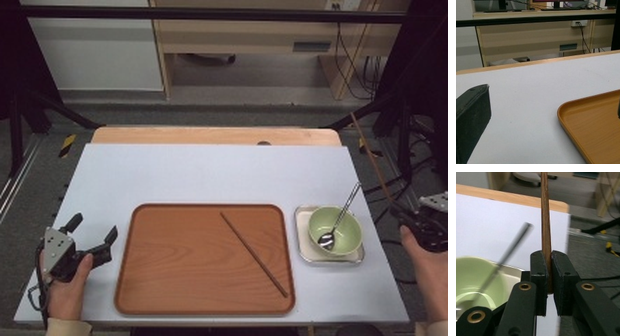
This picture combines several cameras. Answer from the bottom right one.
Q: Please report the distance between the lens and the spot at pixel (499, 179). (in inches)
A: Maybe 63.8 inches.
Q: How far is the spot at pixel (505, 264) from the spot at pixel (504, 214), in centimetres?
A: Looks like 16.7 centimetres.
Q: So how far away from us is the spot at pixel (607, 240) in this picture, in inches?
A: It's about 50.7 inches away.
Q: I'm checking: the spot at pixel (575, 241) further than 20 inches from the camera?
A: yes
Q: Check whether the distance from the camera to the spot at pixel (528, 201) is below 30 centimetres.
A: no
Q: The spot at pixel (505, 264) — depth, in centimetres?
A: The spot at pixel (505, 264) sits about 28.7 centimetres away.
